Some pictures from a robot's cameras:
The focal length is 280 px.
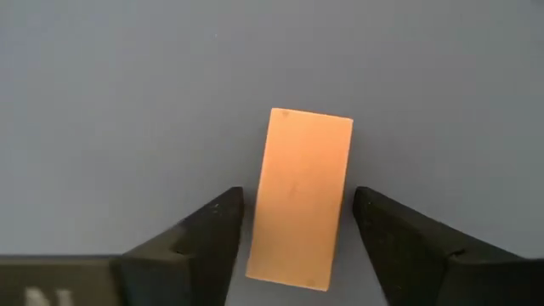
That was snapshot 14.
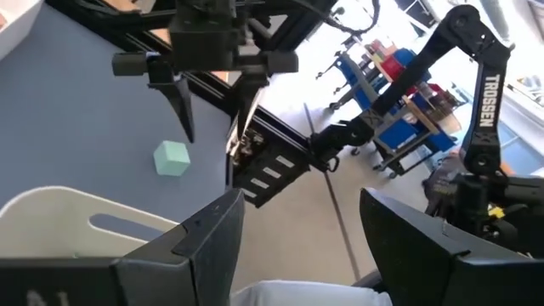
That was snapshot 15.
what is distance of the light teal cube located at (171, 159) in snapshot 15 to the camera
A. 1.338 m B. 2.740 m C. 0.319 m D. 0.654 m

C.

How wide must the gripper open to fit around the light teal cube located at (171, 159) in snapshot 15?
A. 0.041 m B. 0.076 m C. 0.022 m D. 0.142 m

A.

